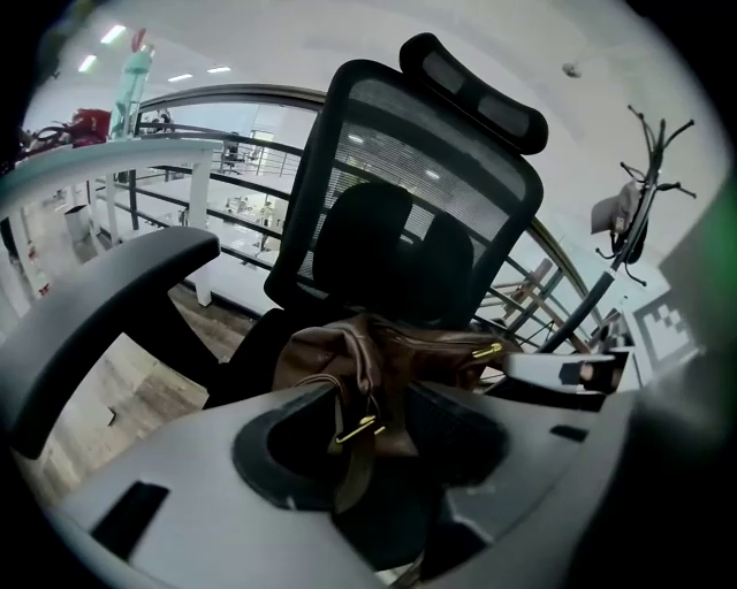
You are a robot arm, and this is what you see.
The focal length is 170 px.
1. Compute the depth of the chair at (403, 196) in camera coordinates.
About 28.4 centimetres
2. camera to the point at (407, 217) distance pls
About 29.9 centimetres
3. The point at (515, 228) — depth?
About 32.0 centimetres
